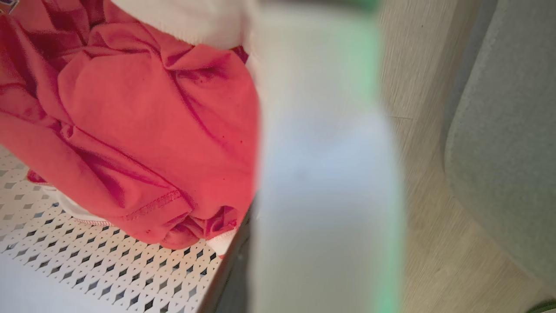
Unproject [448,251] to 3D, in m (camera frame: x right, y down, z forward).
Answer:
(0.345, 0.193, 0.419)

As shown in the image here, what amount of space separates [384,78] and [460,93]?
11.9 cm

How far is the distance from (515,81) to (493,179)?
7.5cm

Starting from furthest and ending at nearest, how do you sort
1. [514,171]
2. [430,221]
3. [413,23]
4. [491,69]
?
[430,221], [413,23], [491,69], [514,171]

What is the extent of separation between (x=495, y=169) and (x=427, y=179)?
0.23m

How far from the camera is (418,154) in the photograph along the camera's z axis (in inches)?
13.76

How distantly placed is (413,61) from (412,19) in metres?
0.06

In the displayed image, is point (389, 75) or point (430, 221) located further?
point (430, 221)

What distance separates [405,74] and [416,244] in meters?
0.33

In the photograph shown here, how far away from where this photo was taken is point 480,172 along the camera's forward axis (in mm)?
170

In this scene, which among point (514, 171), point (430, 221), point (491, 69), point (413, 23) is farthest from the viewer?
point (430, 221)

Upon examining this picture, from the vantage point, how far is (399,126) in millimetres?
335

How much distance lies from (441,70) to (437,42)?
0.126ft

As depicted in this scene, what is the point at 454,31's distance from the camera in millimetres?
278

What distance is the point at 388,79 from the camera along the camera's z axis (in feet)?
1.03

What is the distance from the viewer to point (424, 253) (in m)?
0.43

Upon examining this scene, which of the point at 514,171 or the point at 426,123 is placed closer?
the point at 514,171

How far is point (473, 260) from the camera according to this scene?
41.8 centimetres

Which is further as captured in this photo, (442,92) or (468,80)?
(442,92)

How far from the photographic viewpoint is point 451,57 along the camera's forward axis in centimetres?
28.8

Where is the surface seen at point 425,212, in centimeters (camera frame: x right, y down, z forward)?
(27.6, 10.6, 39.2)

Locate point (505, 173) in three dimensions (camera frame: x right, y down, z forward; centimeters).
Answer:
(16.4, 1.3, 14.7)

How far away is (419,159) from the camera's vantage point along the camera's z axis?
13.86 inches
